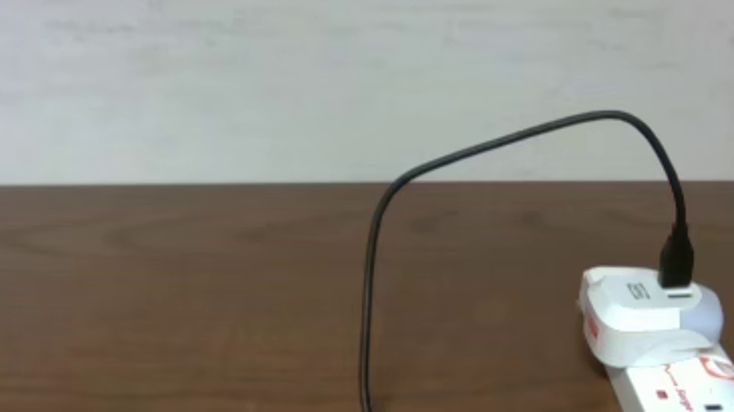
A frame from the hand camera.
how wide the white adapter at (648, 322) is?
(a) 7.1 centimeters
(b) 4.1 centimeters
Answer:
a
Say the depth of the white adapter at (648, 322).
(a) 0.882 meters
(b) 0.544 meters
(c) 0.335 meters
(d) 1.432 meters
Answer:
c
